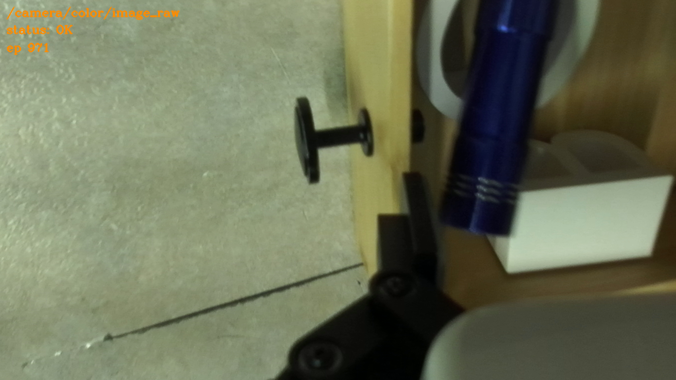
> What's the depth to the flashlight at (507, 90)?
Maybe 15.4 cm.
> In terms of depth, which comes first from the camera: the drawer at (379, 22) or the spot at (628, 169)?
The nearer one is the drawer at (379, 22).
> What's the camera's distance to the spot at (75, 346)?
Approximately 25.0 cm.
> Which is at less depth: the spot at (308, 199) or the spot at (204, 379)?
The spot at (308, 199) is closer.
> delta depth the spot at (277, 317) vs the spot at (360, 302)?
15.8 cm, approximately.
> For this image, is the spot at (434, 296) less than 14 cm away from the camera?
yes
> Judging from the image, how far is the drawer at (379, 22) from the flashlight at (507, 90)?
Roughly 4.5 cm in a straight line.
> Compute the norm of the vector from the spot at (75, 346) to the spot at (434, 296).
I get 21.1 cm.
